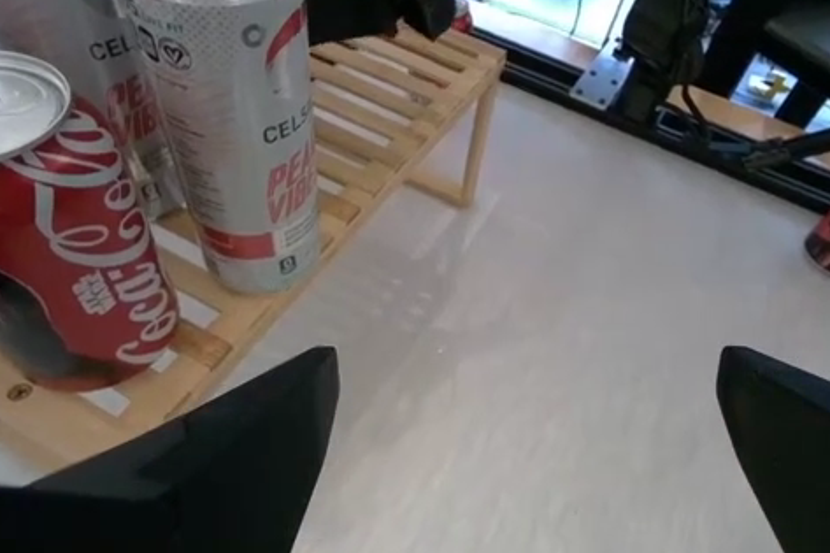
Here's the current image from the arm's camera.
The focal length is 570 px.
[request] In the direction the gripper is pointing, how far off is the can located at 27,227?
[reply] The approach depth from the fingertips to the can located at 27,227 is about 2.3 inches.
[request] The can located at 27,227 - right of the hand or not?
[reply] No
